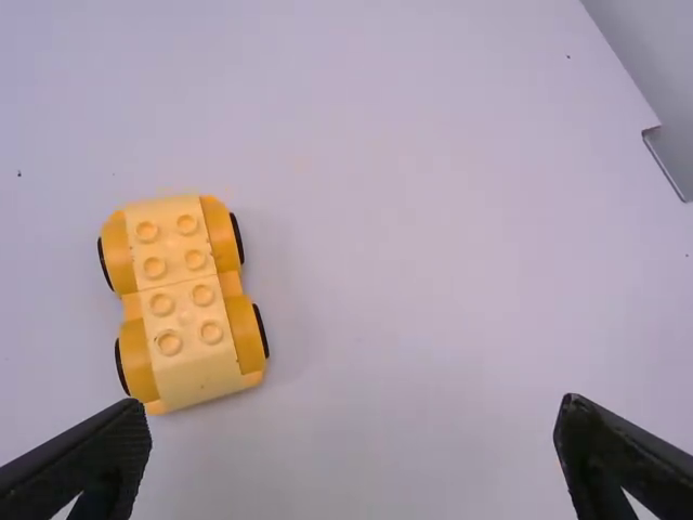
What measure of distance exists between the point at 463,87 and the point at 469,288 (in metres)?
0.152

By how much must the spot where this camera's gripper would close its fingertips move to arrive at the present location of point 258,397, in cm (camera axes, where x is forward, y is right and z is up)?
(10.9, -4.4, -2.9)

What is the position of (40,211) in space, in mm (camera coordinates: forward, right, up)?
(208, -152, 26)

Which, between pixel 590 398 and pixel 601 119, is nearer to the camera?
pixel 590 398

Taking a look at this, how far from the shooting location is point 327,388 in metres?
0.212

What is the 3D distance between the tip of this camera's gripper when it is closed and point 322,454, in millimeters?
121

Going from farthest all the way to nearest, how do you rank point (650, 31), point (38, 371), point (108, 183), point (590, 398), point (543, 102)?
point (650, 31) > point (543, 102) > point (590, 398) > point (108, 183) > point (38, 371)

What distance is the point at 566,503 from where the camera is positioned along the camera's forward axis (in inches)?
8.73

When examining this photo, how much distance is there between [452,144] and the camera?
283 millimetres

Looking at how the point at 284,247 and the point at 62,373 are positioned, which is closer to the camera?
the point at 62,373

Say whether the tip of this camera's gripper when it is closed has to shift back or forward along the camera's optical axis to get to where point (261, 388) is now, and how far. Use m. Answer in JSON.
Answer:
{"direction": "forward", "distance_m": 0.110}

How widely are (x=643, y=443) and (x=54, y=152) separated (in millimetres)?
266

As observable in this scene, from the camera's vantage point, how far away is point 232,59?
264 millimetres

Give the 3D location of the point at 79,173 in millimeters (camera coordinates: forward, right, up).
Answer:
(219, -139, 47)

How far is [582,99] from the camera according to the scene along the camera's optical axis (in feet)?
1.082

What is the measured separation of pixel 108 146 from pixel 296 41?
0.138 meters

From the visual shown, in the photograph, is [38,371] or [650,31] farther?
[650,31]

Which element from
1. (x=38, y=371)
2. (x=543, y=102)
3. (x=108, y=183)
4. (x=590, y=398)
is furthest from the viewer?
(x=543, y=102)

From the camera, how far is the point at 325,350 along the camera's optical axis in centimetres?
21.8

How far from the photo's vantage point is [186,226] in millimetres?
181

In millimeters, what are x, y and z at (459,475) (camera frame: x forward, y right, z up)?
(214, 57, -106)

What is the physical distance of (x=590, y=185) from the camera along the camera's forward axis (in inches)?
11.86

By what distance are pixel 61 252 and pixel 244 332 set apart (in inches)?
4.12

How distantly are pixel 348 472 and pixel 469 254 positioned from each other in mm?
141

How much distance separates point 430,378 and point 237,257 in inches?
4.67

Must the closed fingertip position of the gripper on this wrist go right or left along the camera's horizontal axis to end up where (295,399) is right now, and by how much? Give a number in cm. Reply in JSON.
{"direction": "left", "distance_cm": 2.6}

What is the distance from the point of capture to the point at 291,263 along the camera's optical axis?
0.230 metres
